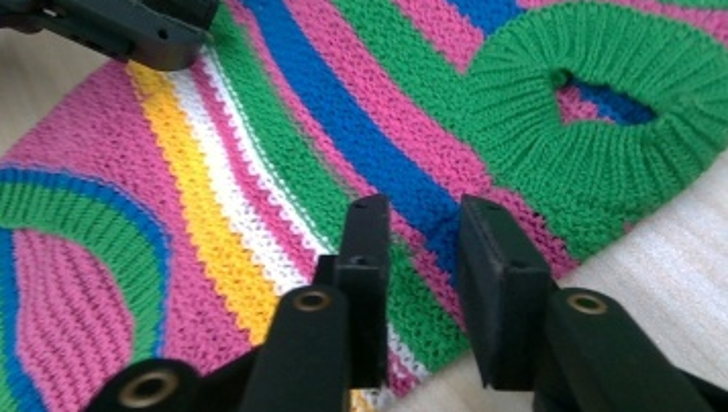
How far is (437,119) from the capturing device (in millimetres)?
126

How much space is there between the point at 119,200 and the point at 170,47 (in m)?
0.057

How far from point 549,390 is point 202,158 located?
0.414 feet

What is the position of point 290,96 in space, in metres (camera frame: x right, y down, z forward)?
(-0.024, -0.035, 0.143)

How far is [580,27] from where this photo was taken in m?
0.119

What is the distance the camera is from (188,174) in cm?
15.2

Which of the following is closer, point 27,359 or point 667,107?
point 667,107

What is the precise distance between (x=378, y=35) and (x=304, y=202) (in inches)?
2.27

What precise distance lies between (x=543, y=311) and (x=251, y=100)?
11.7 centimetres

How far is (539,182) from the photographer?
10.9 cm

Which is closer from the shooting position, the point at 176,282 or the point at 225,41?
the point at 176,282

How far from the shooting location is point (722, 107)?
3.86 inches

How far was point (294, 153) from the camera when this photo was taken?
0.453 feet

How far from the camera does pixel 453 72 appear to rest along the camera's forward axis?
5.06 inches

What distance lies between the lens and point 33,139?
17.7 cm

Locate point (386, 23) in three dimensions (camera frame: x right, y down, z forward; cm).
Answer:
(0.7, -5.8, 13.9)

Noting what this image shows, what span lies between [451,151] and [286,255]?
0.182ft

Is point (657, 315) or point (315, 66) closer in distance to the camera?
point (657, 315)

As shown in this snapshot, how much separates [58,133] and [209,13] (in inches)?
3.12

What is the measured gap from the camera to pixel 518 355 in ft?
0.237

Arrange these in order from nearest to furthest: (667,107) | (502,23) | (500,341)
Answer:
(500,341) → (667,107) → (502,23)

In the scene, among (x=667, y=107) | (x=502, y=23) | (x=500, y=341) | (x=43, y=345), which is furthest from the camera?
(x=43, y=345)

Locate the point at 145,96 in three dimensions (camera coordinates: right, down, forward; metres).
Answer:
(-0.080, -0.040, 0.165)
